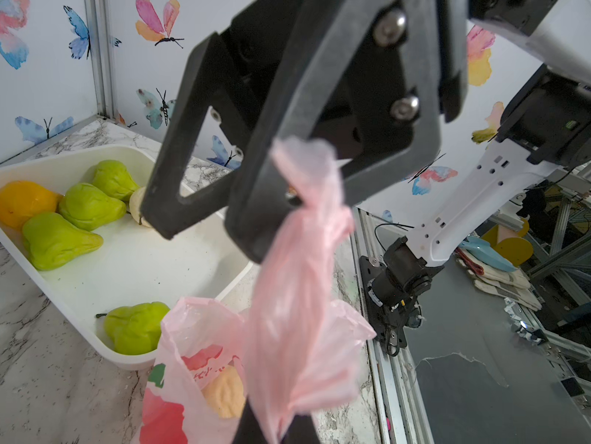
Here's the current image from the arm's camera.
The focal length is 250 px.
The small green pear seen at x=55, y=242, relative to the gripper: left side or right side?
Left

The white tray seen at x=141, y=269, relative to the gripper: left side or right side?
Left

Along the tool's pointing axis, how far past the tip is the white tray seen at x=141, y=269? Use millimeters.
266 millimeters

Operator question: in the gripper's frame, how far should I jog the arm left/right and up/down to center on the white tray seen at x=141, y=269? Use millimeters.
Left 205 millimeters, then down 150 millimeters

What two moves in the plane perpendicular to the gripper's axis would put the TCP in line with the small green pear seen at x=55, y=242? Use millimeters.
Left 284 millimeters, then down 79 millimeters

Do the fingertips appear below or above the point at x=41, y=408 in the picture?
Above

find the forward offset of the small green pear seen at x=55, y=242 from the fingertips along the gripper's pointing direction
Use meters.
0.223 meters

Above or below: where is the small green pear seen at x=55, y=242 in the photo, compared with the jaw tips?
Above

